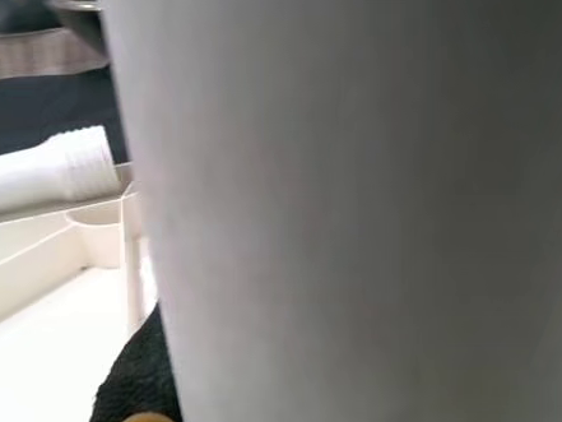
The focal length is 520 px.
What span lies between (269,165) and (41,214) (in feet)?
0.914

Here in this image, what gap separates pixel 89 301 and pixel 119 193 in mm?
78

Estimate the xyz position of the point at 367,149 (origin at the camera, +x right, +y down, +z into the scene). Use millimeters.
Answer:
(7, -5, 43)

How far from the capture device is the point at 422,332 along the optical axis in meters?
0.051

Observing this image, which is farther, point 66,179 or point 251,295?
point 66,179

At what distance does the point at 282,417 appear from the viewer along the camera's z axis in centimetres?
6.0

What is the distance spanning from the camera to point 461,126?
1.63 inches

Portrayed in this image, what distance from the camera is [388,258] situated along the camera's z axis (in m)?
0.047

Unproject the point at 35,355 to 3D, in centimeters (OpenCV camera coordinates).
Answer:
(-11.3, 6.6, 24.1)

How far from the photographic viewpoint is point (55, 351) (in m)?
0.242

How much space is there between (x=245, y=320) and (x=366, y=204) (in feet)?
0.063

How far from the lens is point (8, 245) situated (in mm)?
289

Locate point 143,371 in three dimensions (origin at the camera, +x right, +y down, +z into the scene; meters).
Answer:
(-0.018, 0.021, 0.070)

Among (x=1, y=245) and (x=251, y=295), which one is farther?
(x=1, y=245)

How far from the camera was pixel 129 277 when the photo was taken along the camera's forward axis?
25.7cm

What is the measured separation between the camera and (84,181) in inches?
12.14

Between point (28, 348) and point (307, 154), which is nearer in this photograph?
point (307, 154)

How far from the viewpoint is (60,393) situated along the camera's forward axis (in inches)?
8.78

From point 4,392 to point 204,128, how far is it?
227mm

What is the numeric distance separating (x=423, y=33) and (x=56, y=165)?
294mm

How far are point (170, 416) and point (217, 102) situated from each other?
0.144ft
